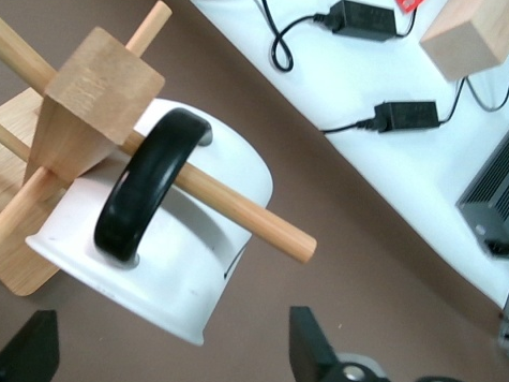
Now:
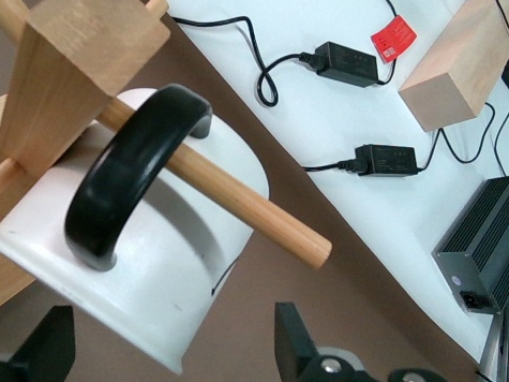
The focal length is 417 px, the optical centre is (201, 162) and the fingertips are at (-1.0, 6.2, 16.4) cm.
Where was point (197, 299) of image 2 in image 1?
[210, 284]
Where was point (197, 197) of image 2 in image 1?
[203, 205]
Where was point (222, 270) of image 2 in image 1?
[232, 257]
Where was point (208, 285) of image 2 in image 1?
[220, 271]
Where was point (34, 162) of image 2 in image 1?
[64, 171]
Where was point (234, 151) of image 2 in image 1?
[235, 153]
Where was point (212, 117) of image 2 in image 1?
[214, 129]
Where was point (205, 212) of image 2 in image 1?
[212, 213]
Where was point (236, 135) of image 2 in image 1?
[237, 135]
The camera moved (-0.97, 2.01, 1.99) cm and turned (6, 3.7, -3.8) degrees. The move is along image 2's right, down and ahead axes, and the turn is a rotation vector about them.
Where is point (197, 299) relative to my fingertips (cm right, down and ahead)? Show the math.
Same point in image 1: (210, 284)
Lens distortion: small
With the camera's turn undone = (210, 284) rotated by (-6, -3.7, 3.8) degrees = (173, 333)
Shift in y = 333 − 299 = 34 px
Pixels from centre = 333 − 162 = 171 px
Depth = (focal length × move down − pixels from centre × move ahead) / shift = (417 × 2.01 − 171 × 1.99) / 34 = (838.17 − 340.29) / 34 = 497.88 / 34 = 14.6 cm
Right of the camera = (x − centre x) × depth / focal length = (197 − 201) × 14.6 / 417 = -0.1 cm
Down from the camera = (y − centre y) × depth / focal length = (299 − 162) × 14.6 / 417 = 4.8 cm
Offset = (right, down, depth) − fingertips = (-0.1, 4.8, 14.6) − (-1.0, 6.2, 16.4) = (0.9, -1.4, -1.8) cm
Between the fingers? maybe
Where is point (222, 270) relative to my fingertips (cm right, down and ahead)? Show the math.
Same point in image 1: (232, 257)
Lens distortion: small
With the camera's turn undone = (232, 257) rotated by (-6, -3.7, 3.8) degrees = (198, 305)
Shift in y = 305 − 270 = 35 px
Pixels from centre = 305 − 162 = 143 px
Depth = (focal length × move down − pixels from centre × move ahead) / shift = (417 × 2.01 − 143 × 1.99) / 35 = (838.17 − 284.57) / 35 = 553.6 / 35 = 15.8 cm
Right of the camera = (x − centre x) × depth / focal length = (222 − 201) × 15.8 / 417 = 0.8 cm
Down from the camera = (y − centre y) × depth / focal length = (270 − 162) × 15.8 / 417 = 4.1 cm
Offset = (right, down, depth) − fingertips = (0.8, 4.1, 15.8) − (-1.0, 6.2, 16.4) = (1.8, -2.1, -0.6) cm
Between the fingers? no
